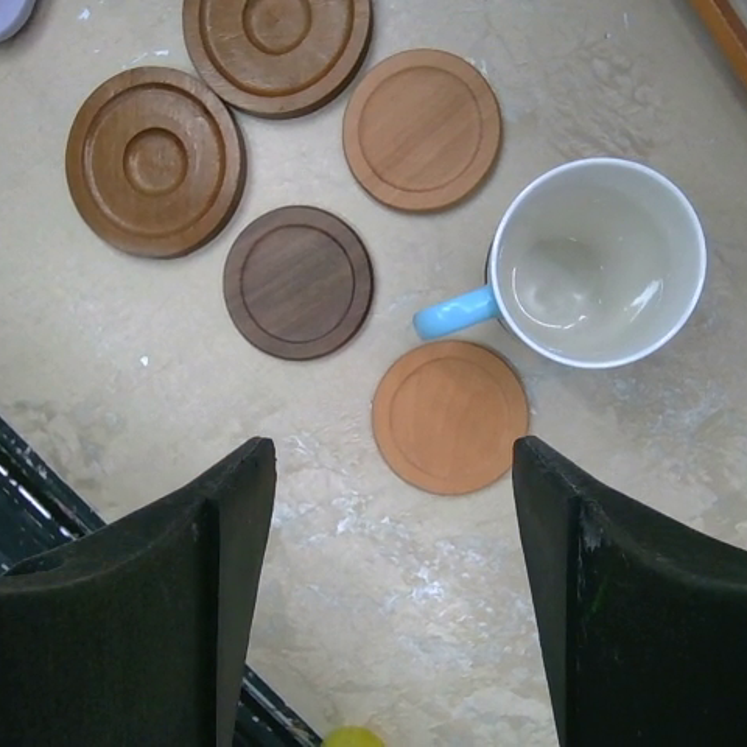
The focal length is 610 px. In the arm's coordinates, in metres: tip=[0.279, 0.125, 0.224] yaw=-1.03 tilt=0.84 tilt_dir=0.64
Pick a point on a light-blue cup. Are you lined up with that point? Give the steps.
Light-blue cup: pixel (596, 260)
Spot straight below the gripper: (435, 389)
Offset right in the picture ≈ 0.087 m
Offset up in the picture ≈ 0.070 m
Picture right, in the arm's axes = (cos(yaw), sin(yaw)) = (cos(-1.03), sin(-1.03)) = (0.515, -0.857)
Picture up, in the arm's axes = (-sin(yaw), cos(yaw)) = (0.857, 0.515)
Move = offset right × picture right + offset up × picture up = 0.087 × (0.515, -0.857) + 0.070 × (0.857, 0.515) = (0.105, -0.039) m
Goal = tip + move = (0.279, 0.125) + (0.105, -0.039) = (0.384, 0.086) m
Length of the move = √(0.105² + (-0.039)²) = 0.112 m
Lined up (within 0.02 m)? 0.112 ≥ 0.02, so no
